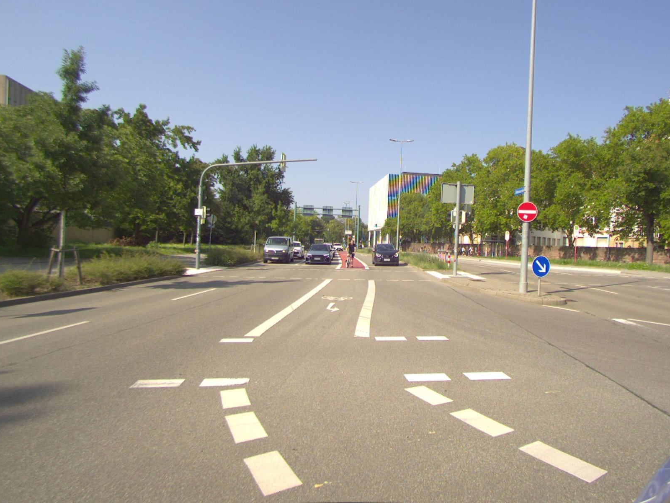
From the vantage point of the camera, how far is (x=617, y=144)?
156 ft

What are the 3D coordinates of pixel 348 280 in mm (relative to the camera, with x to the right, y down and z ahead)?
(559, 1137, 16897)

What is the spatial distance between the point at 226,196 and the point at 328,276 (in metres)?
53.1

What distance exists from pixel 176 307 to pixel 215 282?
19.2ft

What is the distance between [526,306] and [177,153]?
1259 inches

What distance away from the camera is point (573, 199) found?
50764 mm

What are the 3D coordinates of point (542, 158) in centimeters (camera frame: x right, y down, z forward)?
(2797, -1203, 5465)

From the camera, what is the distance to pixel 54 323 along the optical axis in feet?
25.1

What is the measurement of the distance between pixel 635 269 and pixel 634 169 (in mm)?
11050

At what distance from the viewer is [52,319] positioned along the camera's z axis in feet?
26.2

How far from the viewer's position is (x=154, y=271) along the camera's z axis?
16.3 meters

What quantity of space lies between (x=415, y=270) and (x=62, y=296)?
1645 centimetres

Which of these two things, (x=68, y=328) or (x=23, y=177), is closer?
(x=68, y=328)

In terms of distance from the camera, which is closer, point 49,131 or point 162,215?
point 49,131

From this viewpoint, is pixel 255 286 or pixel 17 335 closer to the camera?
pixel 17 335

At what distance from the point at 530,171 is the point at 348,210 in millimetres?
30917

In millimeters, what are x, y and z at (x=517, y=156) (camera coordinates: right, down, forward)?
(28700, -14252, 64091)

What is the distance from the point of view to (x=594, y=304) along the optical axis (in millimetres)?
10423

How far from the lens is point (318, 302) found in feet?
34.7

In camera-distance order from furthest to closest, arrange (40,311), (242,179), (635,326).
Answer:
1. (242,179)
2. (40,311)
3. (635,326)

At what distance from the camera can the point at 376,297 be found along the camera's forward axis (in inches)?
460

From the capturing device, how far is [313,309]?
937 centimetres

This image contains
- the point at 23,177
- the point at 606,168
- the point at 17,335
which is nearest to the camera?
the point at 17,335
